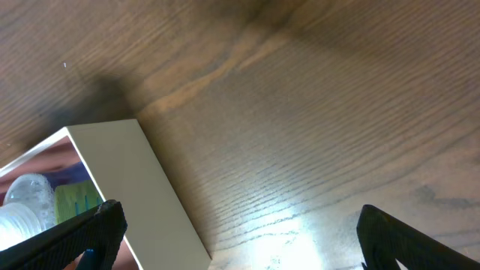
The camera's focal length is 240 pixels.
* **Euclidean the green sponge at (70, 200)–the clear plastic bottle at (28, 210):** 0.030 m.
